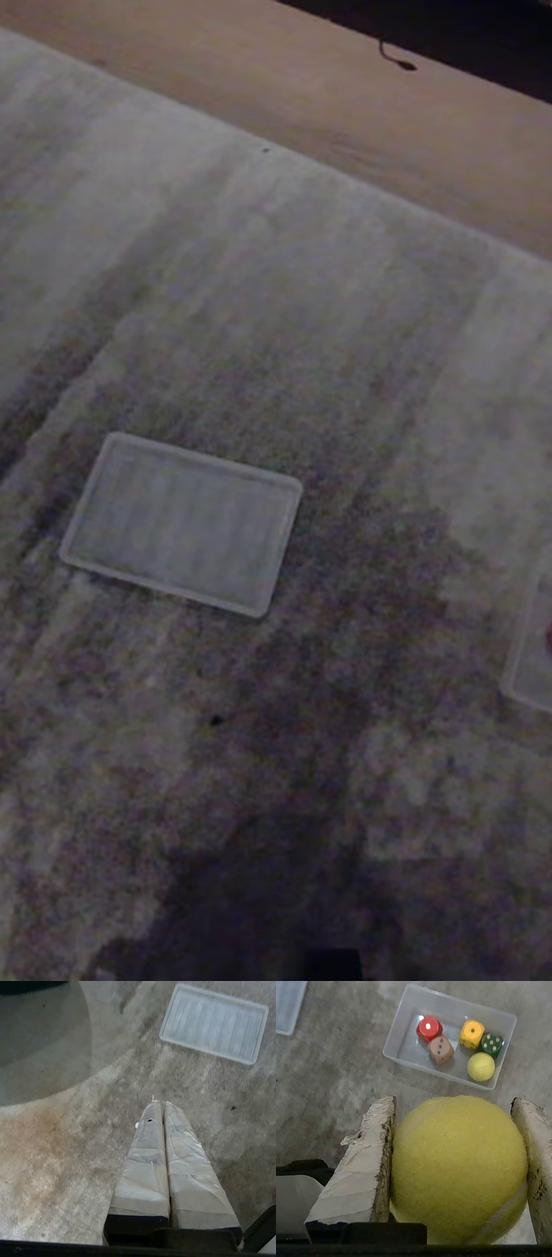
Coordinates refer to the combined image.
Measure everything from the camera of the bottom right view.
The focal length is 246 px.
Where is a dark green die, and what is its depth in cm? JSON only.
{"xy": [491, 1045], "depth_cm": 56.1}
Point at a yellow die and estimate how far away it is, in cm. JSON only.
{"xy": [471, 1034], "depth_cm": 56.7}
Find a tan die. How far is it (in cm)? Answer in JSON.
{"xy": [441, 1049], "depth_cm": 57.0}
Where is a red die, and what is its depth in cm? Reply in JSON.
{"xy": [429, 1028], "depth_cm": 57.4}
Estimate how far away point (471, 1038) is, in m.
0.566
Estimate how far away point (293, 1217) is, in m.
0.368
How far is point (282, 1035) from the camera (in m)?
0.652
